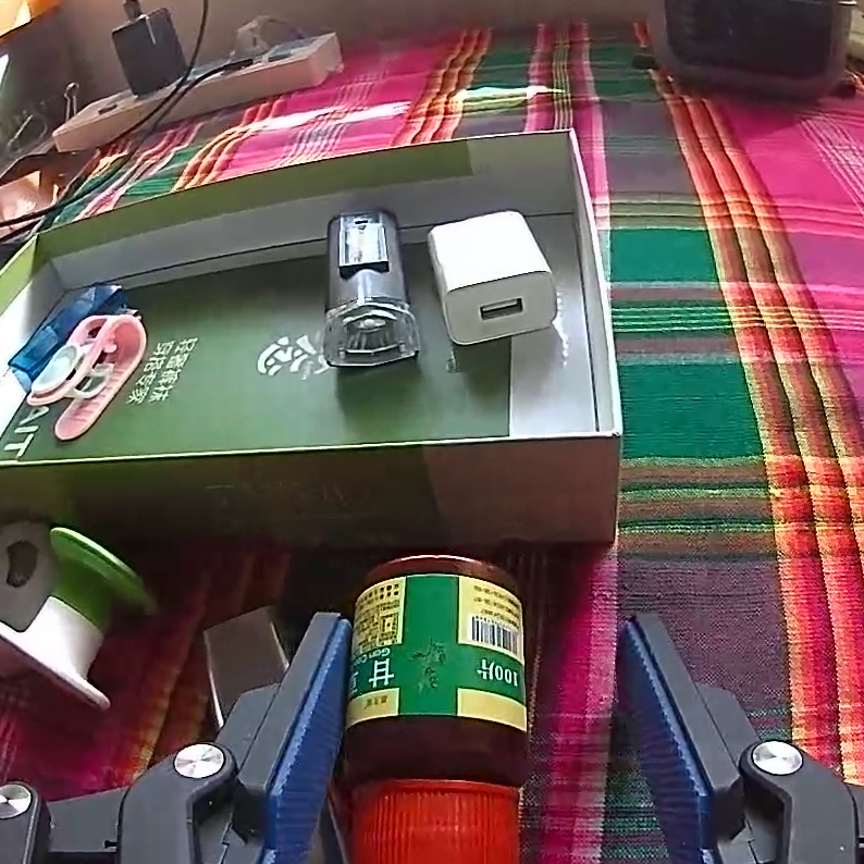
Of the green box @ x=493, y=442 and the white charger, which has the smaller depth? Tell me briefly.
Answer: The green box, by the look of it.
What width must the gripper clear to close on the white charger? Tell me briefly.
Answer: About 3.2 centimeters, judging by the image.
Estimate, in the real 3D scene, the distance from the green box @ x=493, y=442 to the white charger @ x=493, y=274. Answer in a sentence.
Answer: I'd say 7.5 centimeters.
